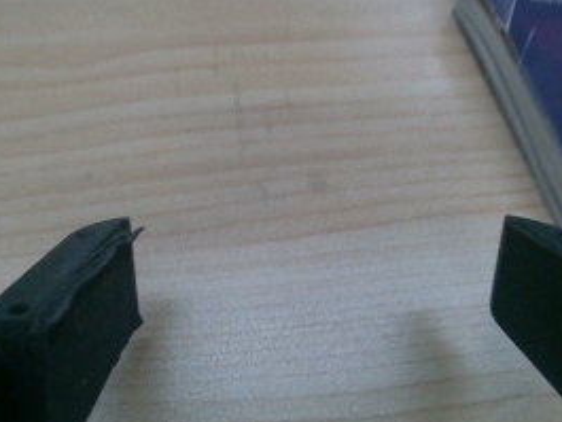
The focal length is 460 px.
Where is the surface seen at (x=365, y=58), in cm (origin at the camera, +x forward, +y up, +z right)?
(16.3, 5.4, 3.0)

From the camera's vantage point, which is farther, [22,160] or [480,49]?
[480,49]

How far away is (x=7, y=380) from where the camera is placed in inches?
2.36

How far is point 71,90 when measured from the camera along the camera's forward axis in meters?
0.146

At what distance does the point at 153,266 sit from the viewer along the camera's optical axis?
120 mm

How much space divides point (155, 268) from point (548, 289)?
0.088 metres

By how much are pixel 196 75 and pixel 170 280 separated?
2.84 inches

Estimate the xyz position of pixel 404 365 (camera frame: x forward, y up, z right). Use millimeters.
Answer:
(113, -38, 30)

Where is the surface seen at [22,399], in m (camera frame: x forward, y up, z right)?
(0.061, -0.026, -0.035)

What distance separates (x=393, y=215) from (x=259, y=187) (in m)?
0.039

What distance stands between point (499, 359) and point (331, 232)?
0.174 ft

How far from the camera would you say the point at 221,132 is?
0.142 m

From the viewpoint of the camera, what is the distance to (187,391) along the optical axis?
10.6 cm

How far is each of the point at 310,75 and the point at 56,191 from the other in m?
0.089

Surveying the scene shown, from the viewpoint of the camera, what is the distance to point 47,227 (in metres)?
0.123

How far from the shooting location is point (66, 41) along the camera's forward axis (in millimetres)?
156

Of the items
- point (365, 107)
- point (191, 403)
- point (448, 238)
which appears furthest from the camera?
point (365, 107)

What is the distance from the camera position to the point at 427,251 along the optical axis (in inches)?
5.08

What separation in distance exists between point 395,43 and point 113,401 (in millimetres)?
146

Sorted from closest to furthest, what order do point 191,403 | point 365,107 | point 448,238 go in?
1. point 191,403
2. point 448,238
3. point 365,107

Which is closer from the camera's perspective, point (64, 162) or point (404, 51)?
point (64, 162)

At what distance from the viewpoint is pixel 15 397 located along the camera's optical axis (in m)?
0.060

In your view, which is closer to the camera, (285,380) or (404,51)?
(285,380)
